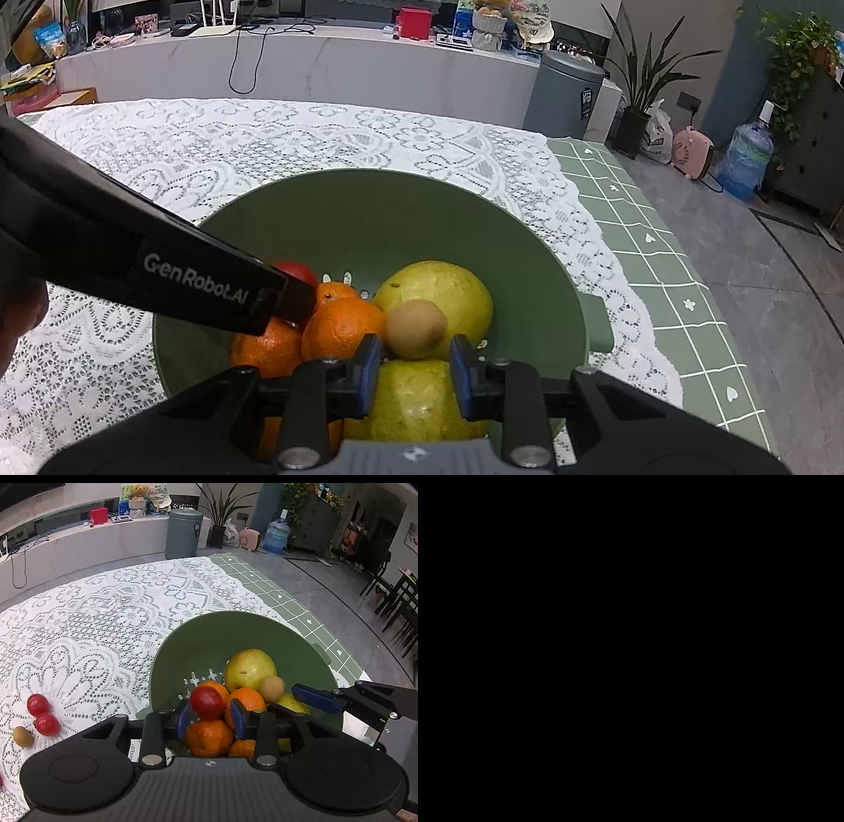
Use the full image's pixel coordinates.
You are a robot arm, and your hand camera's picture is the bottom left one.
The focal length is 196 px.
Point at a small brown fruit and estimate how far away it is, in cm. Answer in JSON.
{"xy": [273, 689], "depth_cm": 18.3}
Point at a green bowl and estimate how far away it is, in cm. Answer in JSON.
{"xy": [235, 616], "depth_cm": 22.4}
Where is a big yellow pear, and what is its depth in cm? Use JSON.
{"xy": [250, 670], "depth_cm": 20.6}
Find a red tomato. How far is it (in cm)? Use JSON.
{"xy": [208, 703], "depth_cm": 16.8}
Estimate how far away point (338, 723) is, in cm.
15.4
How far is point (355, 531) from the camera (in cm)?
284.9
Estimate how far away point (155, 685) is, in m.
0.152
